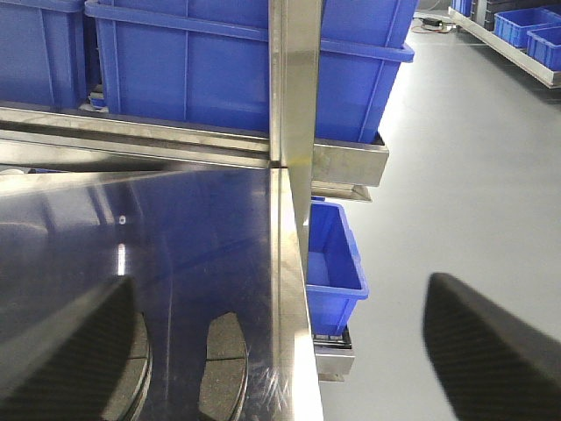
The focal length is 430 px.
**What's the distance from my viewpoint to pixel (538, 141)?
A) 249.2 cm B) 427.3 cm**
A) 249.2 cm

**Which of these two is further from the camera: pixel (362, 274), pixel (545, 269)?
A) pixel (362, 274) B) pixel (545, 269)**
B) pixel (545, 269)

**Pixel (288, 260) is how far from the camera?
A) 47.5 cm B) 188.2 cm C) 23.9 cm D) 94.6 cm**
A) 47.5 cm

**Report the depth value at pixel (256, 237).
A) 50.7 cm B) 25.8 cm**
A) 50.7 cm

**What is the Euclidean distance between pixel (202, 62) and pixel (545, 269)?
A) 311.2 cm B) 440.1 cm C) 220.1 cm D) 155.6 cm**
D) 155.6 cm

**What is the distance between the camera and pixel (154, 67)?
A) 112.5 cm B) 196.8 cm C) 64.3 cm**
C) 64.3 cm

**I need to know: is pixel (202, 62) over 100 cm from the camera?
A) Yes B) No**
B) No

